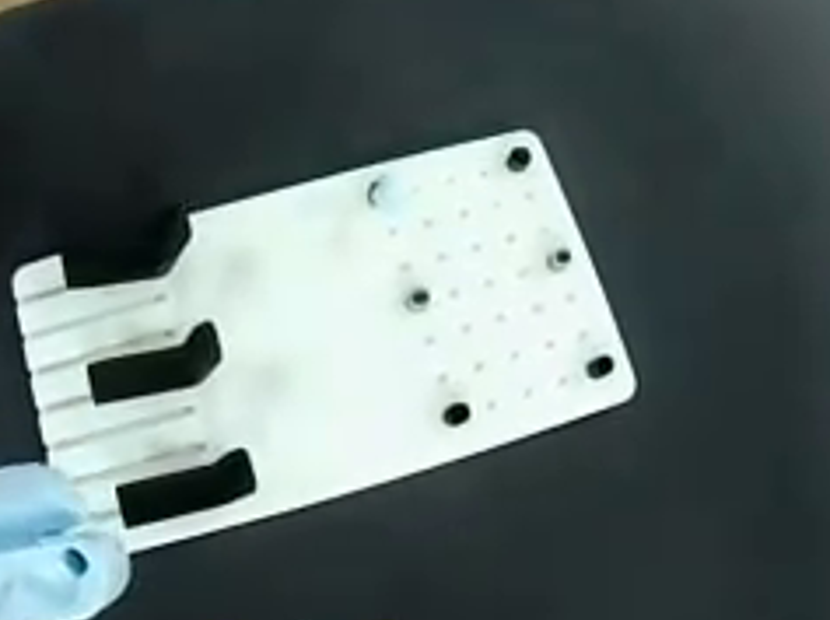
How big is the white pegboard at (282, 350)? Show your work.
True size ≈ 29.5 cm
Endpoints: (42, 423), (589, 258)
Apparent size = sqrt((589 - 42)^2 + (423 - 258)^2) = 571 px
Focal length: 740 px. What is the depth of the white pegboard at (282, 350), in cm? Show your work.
Distance = focal length * true size / apparent size = 740 * 29.5 / 571 = 38.2 cm
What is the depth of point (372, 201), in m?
0.372
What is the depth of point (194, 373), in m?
0.336
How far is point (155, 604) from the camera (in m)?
0.342
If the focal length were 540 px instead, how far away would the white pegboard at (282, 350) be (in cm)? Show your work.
Distance = focal length * true size / apparent size = 540 * 29.5 / 571 = 27.9 cm
